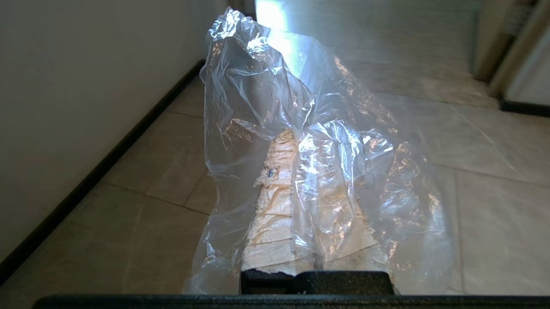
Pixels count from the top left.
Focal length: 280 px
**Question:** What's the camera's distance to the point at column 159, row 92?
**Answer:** 4.0 ft, roughly.

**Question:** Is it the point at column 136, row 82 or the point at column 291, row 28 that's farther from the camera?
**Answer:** The point at column 291, row 28.

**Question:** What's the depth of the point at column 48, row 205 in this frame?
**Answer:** The depth is 2.8 ft.

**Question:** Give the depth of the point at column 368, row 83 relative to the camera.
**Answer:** 4.2 ft or so.

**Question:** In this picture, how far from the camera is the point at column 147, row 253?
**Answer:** Approximately 2.7 ft.

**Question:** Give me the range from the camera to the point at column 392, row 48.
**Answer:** It's roughly 5.0 ft from the lens.

